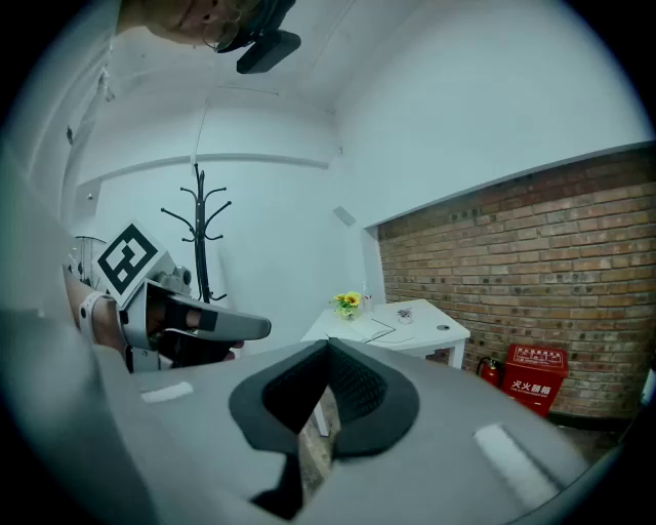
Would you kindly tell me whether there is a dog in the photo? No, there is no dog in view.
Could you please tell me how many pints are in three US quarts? There are six US pints in three US quarts.
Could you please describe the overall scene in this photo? This is a fisheye view of a room with pale walls and a brick section on the right, where a red box stands by a fire extinguisher. A white table with yellow flowers and a black coat stand are in the background. Dark gripper jaws are in the foreground, a person's hand is at a device on the left, and part of a face shows at the top.
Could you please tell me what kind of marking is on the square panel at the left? It has a black-and-white geometric pattern, like a fiducial marker.
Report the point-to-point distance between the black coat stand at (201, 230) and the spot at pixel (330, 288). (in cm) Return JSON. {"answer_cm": 108.1}
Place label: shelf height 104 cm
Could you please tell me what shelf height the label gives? 104 cm
